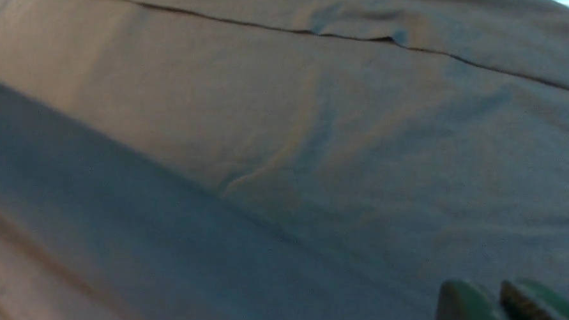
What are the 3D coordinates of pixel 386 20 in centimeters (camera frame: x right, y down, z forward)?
(8.6, -11.9, 49.7)

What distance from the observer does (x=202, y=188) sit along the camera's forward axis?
0.429 metres

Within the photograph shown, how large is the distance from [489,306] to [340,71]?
15.35 inches

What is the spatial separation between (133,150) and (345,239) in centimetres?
18.4

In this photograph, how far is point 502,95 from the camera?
0.439 m

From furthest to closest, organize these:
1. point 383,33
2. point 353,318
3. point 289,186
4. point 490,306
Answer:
point 383,33 > point 289,186 > point 353,318 > point 490,306

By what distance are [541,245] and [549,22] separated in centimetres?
19.5

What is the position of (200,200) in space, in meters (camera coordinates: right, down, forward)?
(-0.061, 0.030, 0.423)

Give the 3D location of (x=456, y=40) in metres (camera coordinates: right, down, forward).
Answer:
(0.139, -0.096, 0.473)

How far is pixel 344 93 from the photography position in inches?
18.18

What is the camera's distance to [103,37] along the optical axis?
0.530 meters

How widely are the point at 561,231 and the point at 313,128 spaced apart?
0.185 metres

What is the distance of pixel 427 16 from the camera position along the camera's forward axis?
492 millimetres

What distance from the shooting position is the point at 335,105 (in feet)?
1.495

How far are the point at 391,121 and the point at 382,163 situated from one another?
1.51 inches

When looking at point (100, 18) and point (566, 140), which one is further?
point (100, 18)

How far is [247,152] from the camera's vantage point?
0.442 metres

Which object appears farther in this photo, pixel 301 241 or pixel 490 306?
pixel 301 241

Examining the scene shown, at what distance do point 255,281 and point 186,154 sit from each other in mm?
121

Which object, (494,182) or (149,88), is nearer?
(494,182)

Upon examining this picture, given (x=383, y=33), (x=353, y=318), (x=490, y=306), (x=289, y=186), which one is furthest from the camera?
(x=383, y=33)

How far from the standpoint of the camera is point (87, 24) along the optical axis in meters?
0.542

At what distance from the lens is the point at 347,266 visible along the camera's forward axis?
0.381m
